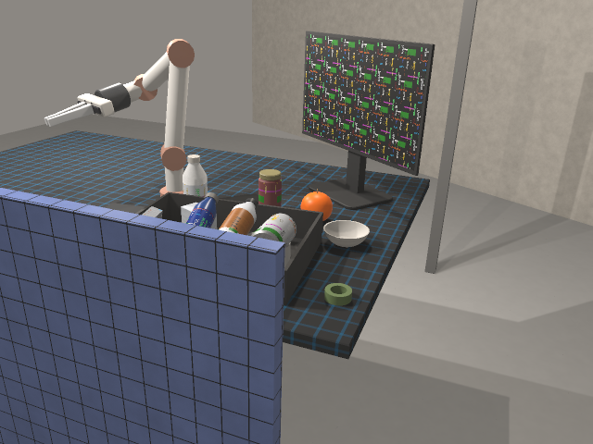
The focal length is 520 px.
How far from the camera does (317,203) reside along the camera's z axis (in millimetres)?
1294

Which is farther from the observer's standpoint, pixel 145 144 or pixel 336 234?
pixel 145 144

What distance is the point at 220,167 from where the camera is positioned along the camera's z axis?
1.746 meters

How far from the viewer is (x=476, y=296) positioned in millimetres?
2794

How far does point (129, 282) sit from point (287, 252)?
0.606 m

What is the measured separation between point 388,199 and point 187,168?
0.577 metres

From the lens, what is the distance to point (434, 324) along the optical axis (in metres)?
2.538

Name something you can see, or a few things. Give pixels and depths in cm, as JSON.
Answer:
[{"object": "bowl", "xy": [346, 231], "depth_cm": 125.9}, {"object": "jar", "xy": [270, 188], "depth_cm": 133.9}, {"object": "monitor", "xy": [366, 106], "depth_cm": 139.9}]

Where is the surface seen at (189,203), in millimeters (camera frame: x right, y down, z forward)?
(-266, -47, 1284)

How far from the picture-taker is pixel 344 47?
1.427m

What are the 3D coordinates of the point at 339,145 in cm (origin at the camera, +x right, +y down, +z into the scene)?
(12.8, -22.7, 153.1)

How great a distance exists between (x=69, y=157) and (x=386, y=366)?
4.982 feet

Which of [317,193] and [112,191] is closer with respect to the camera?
[317,193]

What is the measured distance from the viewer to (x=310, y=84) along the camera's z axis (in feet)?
5.214

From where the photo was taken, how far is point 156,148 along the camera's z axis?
194.7 cm

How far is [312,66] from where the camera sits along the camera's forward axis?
1563 mm

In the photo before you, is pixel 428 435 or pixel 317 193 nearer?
pixel 317 193

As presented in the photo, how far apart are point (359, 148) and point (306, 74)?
321 millimetres
